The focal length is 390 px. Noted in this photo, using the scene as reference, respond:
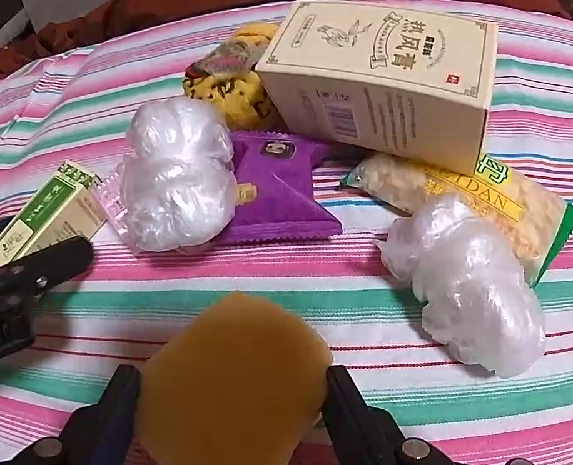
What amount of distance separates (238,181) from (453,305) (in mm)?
99

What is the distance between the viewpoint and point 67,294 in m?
0.177

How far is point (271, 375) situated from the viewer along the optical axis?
0.108 m

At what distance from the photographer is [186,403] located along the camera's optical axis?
0.326ft

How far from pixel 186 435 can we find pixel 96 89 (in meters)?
0.307

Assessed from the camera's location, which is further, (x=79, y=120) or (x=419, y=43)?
(x=79, y=120)

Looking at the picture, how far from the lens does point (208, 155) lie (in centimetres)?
14.9

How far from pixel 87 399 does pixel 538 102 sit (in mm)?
319

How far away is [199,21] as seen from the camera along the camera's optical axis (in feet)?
1.096

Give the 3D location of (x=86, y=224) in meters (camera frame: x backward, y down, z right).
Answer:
(-0.189, -0.006, -0.107)

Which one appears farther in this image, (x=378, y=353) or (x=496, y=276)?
(x=378, y=353)

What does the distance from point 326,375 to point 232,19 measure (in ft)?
1.087

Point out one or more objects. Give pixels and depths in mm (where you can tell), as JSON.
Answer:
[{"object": "glossy purple sachet", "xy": [283, 194], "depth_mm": 160}, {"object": "tan sponge block", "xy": [233, 397], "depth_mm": 102}, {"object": "striped cloth", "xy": [545, 428]}, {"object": "large cream cardboard box", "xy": [383, 78], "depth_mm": 135}, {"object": "yellow snack packet", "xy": [483, 203], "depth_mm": 154}]

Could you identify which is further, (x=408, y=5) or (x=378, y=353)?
(x=408, y=5)

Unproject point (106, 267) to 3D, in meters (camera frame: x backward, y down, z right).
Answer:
(-0.184, 0.017, -0.093)

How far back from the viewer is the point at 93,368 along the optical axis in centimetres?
15.2

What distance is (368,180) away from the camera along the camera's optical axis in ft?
0.589

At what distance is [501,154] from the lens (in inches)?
7.63
